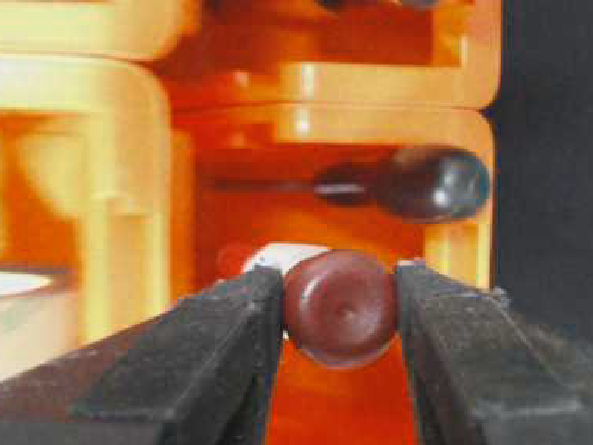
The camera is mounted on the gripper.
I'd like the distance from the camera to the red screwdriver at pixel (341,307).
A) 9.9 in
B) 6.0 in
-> B)
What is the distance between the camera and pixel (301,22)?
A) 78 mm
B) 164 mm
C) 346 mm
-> C)
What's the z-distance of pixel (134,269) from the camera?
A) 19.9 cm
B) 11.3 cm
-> A)
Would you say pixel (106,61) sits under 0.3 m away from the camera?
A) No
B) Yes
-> B)
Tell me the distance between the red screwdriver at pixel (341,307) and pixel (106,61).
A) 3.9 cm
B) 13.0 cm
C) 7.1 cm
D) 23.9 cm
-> C)
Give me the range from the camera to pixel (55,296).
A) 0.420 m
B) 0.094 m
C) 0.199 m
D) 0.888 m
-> C)
